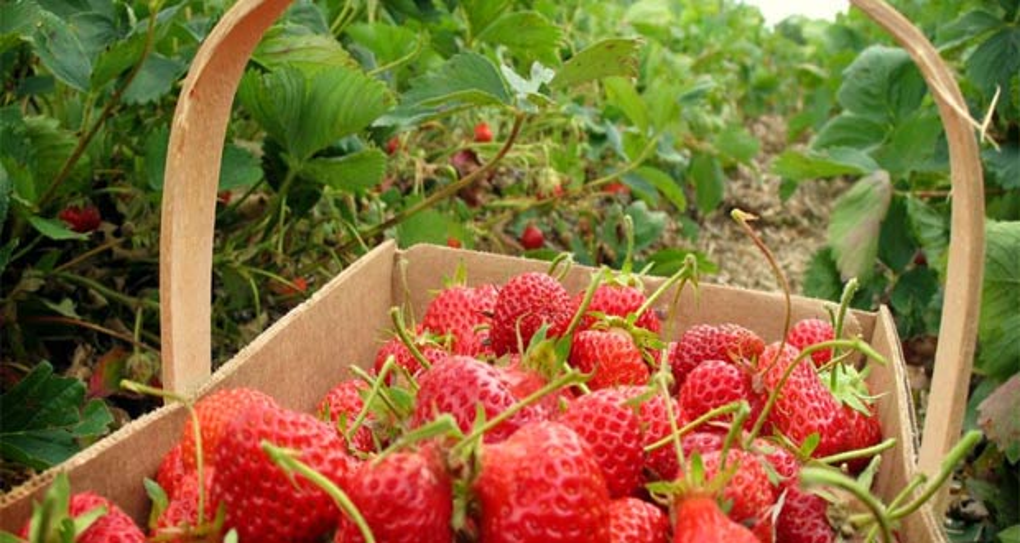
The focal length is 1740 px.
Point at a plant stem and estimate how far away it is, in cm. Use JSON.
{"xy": [443, 190], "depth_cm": 81.2}
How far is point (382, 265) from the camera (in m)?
0.704
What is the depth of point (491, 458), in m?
0.487
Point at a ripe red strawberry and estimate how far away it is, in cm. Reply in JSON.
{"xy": [468, 397], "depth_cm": 51.0}
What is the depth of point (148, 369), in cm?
72.1
